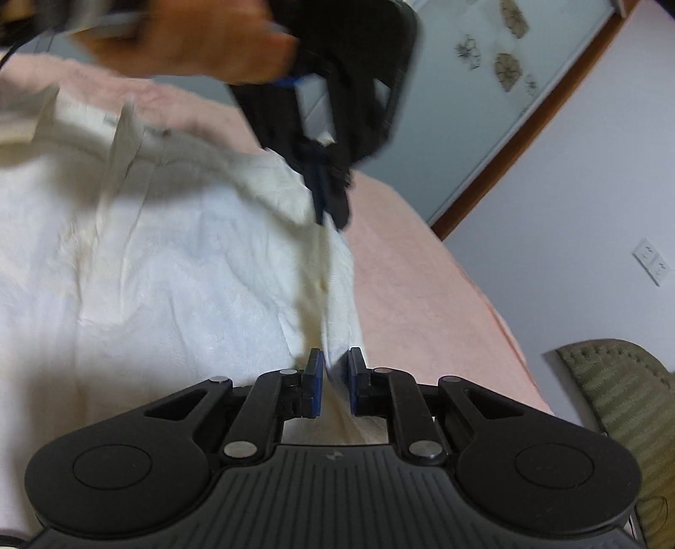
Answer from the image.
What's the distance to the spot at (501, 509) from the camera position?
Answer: About 0.038 m
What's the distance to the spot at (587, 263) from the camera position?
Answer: About 0.977 m
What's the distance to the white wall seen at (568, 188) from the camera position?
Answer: About 1.050 m
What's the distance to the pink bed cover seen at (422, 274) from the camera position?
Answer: About 0.349 m
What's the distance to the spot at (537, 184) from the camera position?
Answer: About 1.155 m
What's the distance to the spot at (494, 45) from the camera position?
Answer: About 0.780 m
